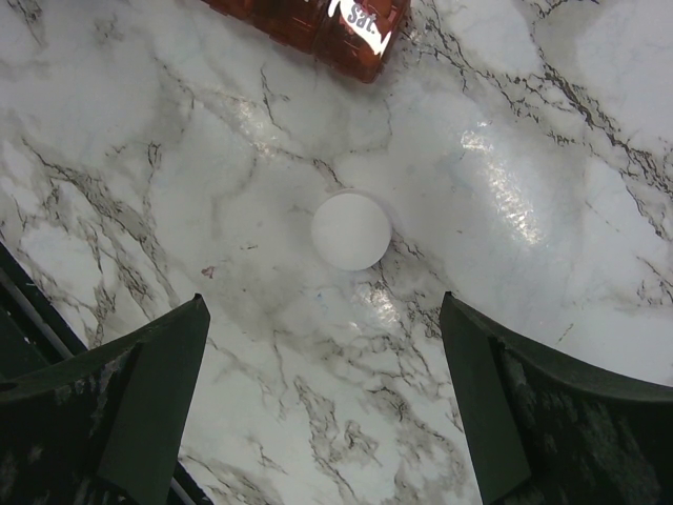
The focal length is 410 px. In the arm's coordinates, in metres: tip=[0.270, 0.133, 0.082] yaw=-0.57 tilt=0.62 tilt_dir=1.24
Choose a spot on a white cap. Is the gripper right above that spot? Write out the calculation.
White cap: pixel (351, 230)
Spot straight below the gripper: (346, 262)
Error right in the picture ≈ 0.002 m
Error up in the picture ≈ 0.015 m
Picture right, in the arm's axes = (cos(yaw), sin(yaw)) = (cos(-0.57), sin(-0.57)) = (0.842, -0.540)
Picture up, in the arm's axes = (-sin(yaw), cos(yaw)) = (0.540, 0.842)
Move = error right * picture right + error up * picture up = 0.002 * (0.842, -0.540) + 0.015 * (0.540, 0.842) = (0.010, 0.012) m
New position = tip + move = (0.270, 0.133) + (0.010, 0.012) = (0.280, 0.145) m
Distance to move = sqrt(0.010^2 + 0.012^2) = 0.016 m
Lined up (within 0.02 m)? 0.016 < 0.02, so yes
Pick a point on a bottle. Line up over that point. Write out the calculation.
Bottle: pixel (349, 34)
Spot straight below the gripper: (346, 262)
Error right in the picture ≈ 0.004 m
Error up in the picture ≈ 0.099 m
Picture right, in the arm's axes = (cos(yaw), sin(yaw)) = (cos(-0.57), sin(-0.57)) = (0.842, -0.540)
Picture up, in the arm's axes = (-sin(yaw), cos(yaw)) = (0.540, 0.842)
Move = error right * picture right + error up * picture up = 0.004 * (0.842, -0.540) + 0.099 * (0.540, 0.842) = (0.057, 0.081) m
New position = tip + move = (0.270, 0.133) + (0.057, 0.081) = (0.327, 0.214) m
Distance to move = sqrt(0.057^2 + 0.081^2) = 0.099 m
Already lined up (within 0.02 m)? 0.099 >= 0.02, so no
